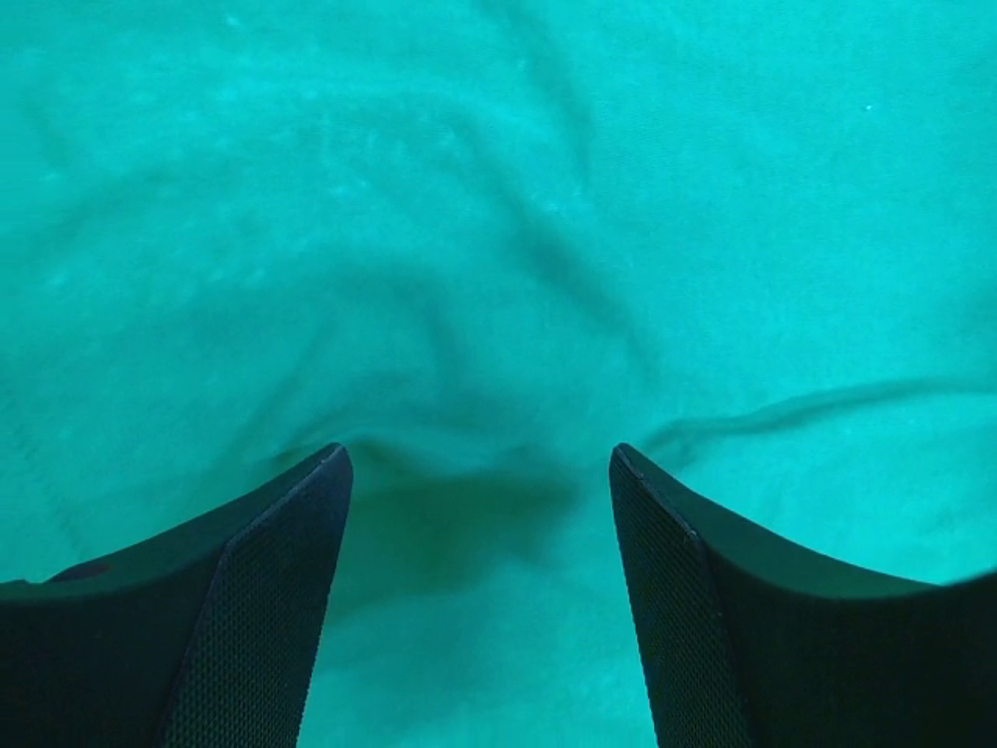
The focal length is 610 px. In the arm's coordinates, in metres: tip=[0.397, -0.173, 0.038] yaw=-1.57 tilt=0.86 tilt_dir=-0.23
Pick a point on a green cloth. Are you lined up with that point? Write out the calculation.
Green cloth: at (486, 242)
Going straight down, the gripper lands at: (463, 448)
Error right in the image ≈ 0.007 m
Error up in the image ≈ 0.055 m
Image right, in the arm's axes = (cos(yaw), sin(yaw)) = (cos(-1.57), sin(-1.57)) = (0.001, -1.000)
Image up, in the arm's axes = (-sin(yaw), cos(yaw)) = (1.000, 0.001)
Move = error right * image right + error up * image up = 0.007 * (0.001, -1.000) + 0.055 * (1.000, 0.001) = (0.055, -0.007) m
Goal = tip + move = (0.397, -0.173) + (0.055, -0.007) = (0.452, -0.180) m
Length of the move = sqrt(0.055^2 + (-0.007)^2) = 0.055 m
Lined up (within 0.02 m)? 0.055 >= 0.02, so no
